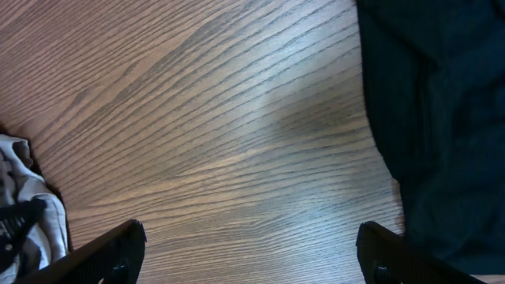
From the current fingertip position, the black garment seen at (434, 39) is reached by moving 12.0 cm right, 6.2 cm up and 10.8 cm forward.
